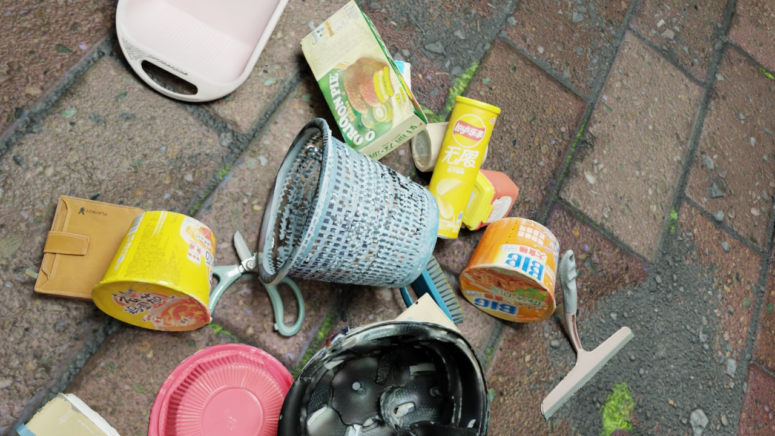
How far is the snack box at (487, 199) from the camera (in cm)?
91.9
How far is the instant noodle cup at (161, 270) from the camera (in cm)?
69.9
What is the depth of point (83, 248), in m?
0.71
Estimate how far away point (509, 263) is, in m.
0.82
